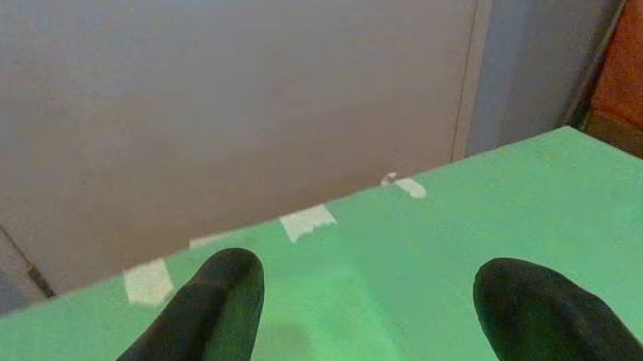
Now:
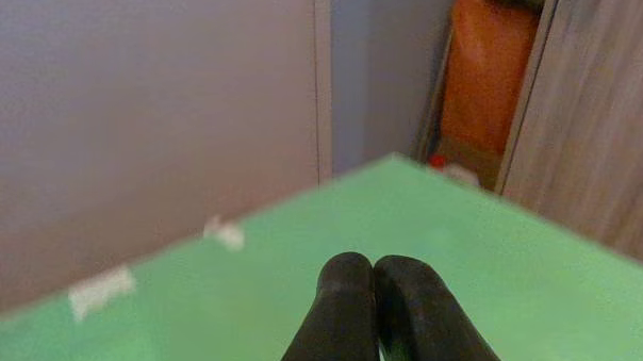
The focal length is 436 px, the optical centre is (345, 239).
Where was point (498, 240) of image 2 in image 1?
out of view
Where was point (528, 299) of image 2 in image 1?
out of view
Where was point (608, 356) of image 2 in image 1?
out of view
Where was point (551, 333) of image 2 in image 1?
out of view
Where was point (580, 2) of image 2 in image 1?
out of view
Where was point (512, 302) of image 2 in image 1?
out of view
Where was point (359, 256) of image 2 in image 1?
on the gripper
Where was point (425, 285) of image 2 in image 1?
on the gripper
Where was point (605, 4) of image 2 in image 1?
out of view
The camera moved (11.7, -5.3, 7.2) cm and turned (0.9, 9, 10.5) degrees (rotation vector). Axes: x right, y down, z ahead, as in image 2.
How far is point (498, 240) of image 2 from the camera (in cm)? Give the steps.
In image 1: out of view, so can't triangulate
Depth by eye ≈ 35.4 cm
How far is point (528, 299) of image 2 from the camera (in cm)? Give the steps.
In image 1: out of view, so can't triangulate
Depth by eye ≈ 30.6 cm
